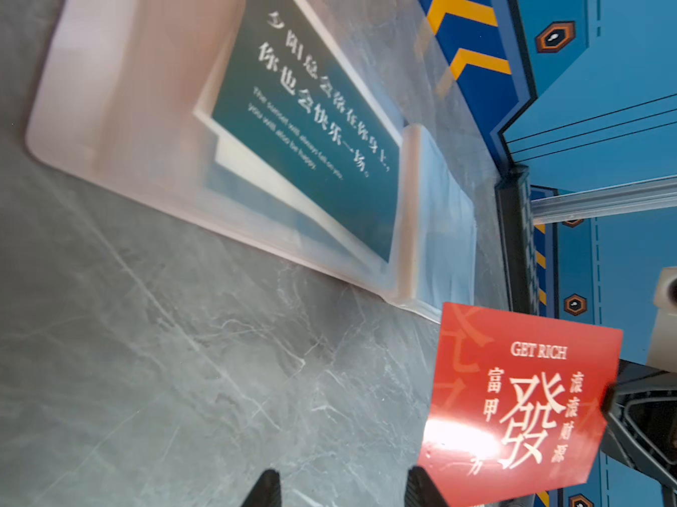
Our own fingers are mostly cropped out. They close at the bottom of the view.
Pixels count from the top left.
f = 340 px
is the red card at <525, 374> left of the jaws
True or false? False.
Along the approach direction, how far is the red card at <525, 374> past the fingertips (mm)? Roughly 71 millimeters.
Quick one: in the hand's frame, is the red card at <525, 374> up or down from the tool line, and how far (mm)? Down 21 millimeters.
